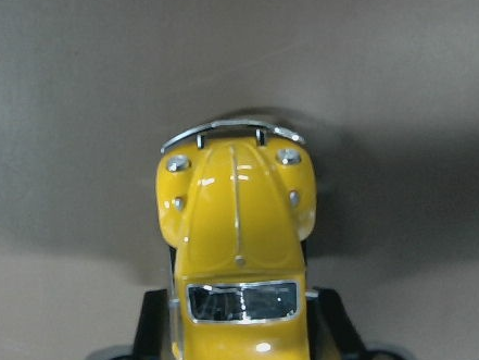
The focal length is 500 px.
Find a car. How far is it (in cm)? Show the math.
Location: (238, 238)
Endpoints: (172, 260), (305, 260)
Apparent size = 305 - 172 = 133 px
True size ≈ 3.6 cm
Distance from the camera = focal length * true size / apparent size = 500 * 3.6 / 133 = 13.5 cm
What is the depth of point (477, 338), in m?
0.18
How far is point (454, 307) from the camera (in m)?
0.18
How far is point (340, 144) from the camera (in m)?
0.17
